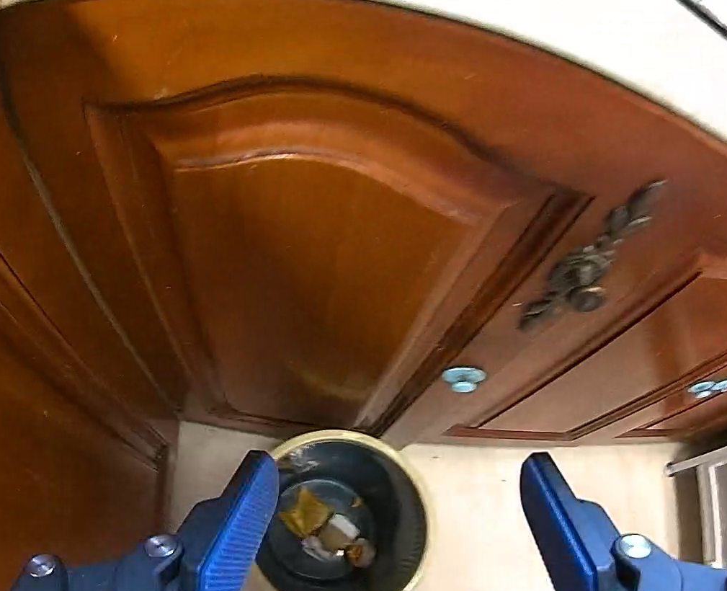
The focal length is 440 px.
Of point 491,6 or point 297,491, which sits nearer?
point 491,6

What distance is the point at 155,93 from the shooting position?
0.160m

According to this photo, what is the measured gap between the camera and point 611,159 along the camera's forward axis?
17.5cm

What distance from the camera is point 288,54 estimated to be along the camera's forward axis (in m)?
0.147

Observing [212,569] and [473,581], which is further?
[473,581]

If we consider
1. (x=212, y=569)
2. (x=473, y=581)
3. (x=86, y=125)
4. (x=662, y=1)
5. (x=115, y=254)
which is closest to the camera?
(x=212, y=569)

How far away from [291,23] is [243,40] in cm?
1.9

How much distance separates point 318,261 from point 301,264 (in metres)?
0.012

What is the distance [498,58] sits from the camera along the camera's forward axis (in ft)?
0.461

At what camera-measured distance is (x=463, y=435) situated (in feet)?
2.241

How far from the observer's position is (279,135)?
185mm

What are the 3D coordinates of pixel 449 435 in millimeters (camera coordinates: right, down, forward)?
(139, 226, 686)

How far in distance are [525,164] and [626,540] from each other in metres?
0.165

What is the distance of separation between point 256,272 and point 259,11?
17.8cm

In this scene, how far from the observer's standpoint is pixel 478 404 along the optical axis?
0.512 meters

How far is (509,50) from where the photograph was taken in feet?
0.448

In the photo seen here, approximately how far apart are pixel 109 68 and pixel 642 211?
10.36 inches

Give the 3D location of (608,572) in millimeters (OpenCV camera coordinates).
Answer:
(45, 51, 61)

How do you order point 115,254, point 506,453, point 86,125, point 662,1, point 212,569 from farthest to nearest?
point 506,453, point 115,254, point 86,125, point 662,1, point 212,569

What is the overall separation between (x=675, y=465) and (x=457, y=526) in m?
0.579

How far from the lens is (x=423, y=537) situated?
0.498 m

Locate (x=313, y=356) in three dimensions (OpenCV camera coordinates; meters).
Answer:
(-0.046, 0.055, 0.403)
